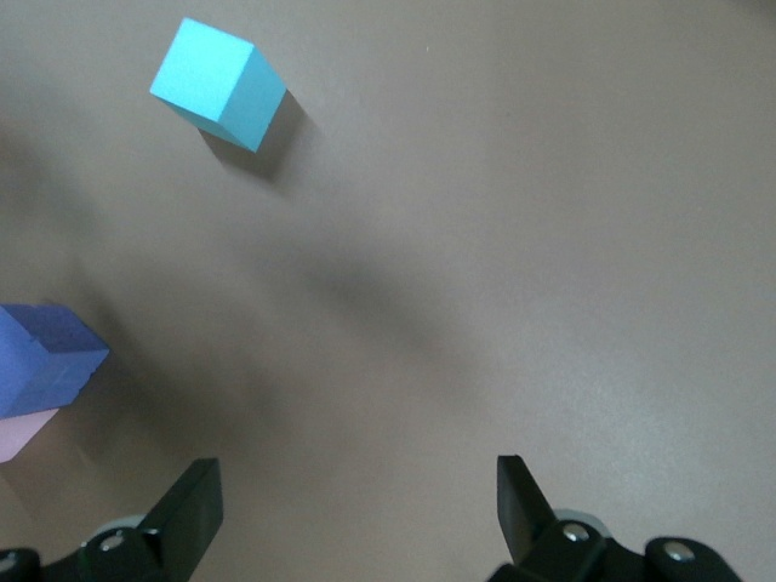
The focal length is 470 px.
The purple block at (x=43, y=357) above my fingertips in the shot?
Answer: Yes.
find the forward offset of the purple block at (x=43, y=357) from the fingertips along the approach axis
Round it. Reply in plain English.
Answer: Along the gripper's pointing direction, the purple block at (x=43, y=357) lies ahead of the fingertips by 17 centimetres.
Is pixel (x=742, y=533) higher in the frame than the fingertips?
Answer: No.
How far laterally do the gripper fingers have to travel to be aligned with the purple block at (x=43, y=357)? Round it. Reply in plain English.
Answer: The sideways correction needed to align the end effector with the purple block at (x=43, y=357) is 23 centimetres left.
